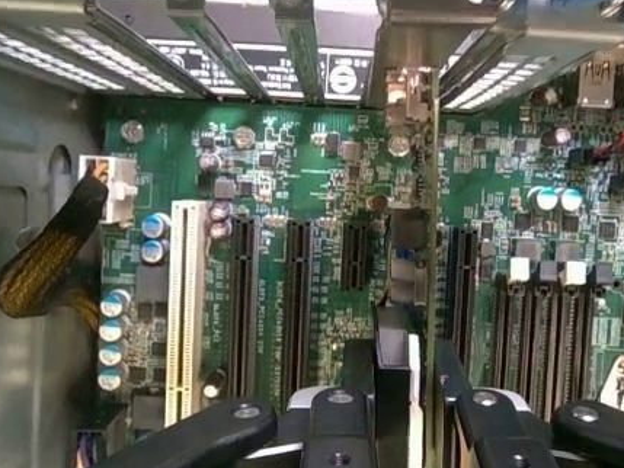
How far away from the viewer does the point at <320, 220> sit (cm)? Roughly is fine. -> 22 centimetres
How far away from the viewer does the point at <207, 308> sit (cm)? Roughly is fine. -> 22 centimetres
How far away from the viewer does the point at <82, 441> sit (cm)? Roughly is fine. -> 20 centimetres
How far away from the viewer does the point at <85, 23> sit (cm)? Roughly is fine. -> 12 centimetres
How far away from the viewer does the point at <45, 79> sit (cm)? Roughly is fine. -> 18 centimetres
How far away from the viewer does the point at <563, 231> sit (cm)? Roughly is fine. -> 21 centimetres
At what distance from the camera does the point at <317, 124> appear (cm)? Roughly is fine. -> 22 centimetres
